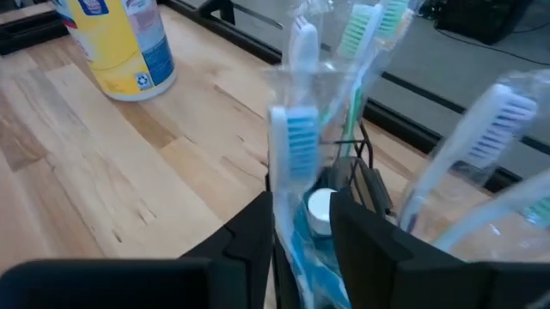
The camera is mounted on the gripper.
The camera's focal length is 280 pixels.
Prompt: Is the end effector positioned to the right of the caddy at x=365, y=175?
Response: No

Prompt: Which vertical image direction gets the gripper lined up with the wrapped blue-bristled toothbrush at x=288, y=141?
Response: Up

Prompt: Does sliding the wrapped blue-bristled toothbrush at x=288, y=141 across to the caddy at x=365, y=175 bring it closer to the camera or take it farther from the camera?
Response: Farther

